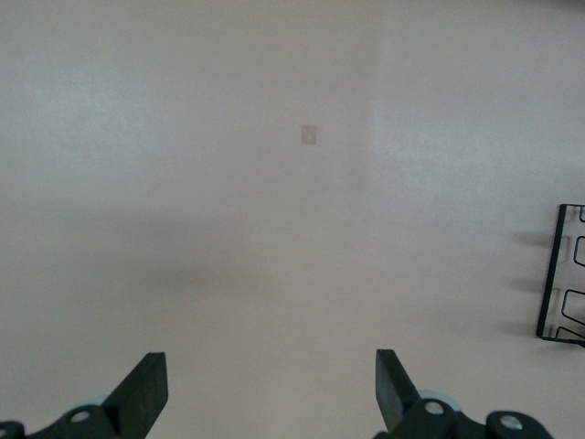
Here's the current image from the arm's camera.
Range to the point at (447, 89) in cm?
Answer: approx. 54.5 cm
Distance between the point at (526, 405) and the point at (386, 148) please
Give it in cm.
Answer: approx. 49.9 cm
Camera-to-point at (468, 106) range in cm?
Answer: approx. 54.8 cm
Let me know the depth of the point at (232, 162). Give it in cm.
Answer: approx. 56.4 cm
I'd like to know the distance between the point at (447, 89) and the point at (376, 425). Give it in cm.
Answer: approx. 57.0 cm
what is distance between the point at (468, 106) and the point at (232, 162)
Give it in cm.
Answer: approx. 37.9 cm
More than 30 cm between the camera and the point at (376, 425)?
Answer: yep
